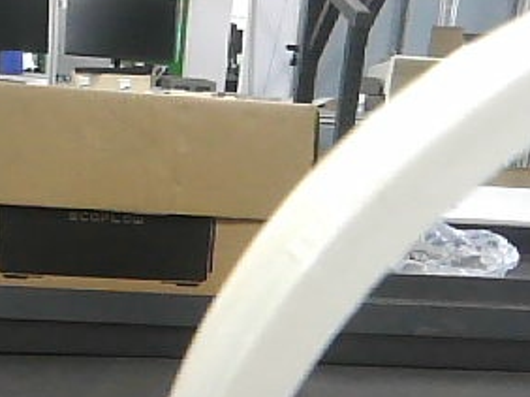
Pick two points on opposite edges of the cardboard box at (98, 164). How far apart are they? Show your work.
Physical span ≈ 20.7 cm
Endpoints: (92, 287), (102, 92)
Span in pixels = √((102 - 92)² + (287 - 92)²) = 195 px
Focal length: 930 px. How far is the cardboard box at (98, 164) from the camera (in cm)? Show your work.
Distance from the camera = focal length · physical span / span in pixels = 930 · 20.7 / 195 = 98.7 cm
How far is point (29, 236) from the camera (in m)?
0.993
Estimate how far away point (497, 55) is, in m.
0.084
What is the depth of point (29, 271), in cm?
100.1
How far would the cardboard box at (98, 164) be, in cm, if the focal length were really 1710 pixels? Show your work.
Distance from the camera = focal length · physical span / span in pixels = 1710 · 20.7 / 195 = 181.5 cm
